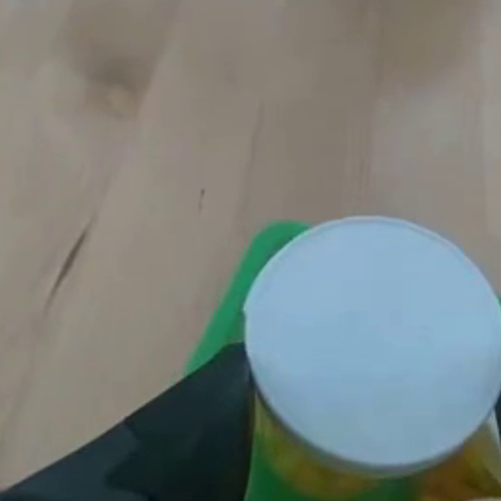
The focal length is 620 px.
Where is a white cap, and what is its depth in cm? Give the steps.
Location: (377, 350)
Opposite edges: (283, 250), (469, 436)
Span in the image = sqrt((469 - 283)^2 + (436 - 250)^2) = 263 px
Real span: about 4.5 cm
Distance = focal length * real span / span in the image = 620 * 4.5 / 263 = 10.6 cm
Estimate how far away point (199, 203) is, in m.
0.225
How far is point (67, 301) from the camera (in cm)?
19.9
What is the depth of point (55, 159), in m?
0.229
